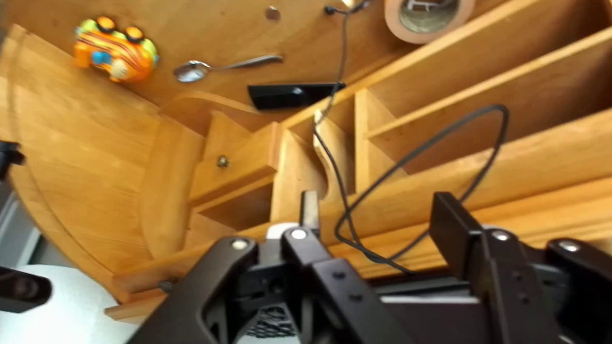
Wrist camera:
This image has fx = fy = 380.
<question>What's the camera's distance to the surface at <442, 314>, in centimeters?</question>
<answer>Close to 9.1 cm.</answer>
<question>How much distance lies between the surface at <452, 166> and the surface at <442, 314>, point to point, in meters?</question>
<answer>About 0.231 m apart.</answer>
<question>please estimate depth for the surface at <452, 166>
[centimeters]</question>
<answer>It's roughly 30.3 cm from the lens.</answer>
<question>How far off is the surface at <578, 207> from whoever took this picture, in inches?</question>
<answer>I'd estimate 9.8 in.</answer>
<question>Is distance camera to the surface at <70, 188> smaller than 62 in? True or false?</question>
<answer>true</answer>
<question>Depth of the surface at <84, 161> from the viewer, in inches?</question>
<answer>The camera is 26.3 in from the surface at <84, 161>.</answer>
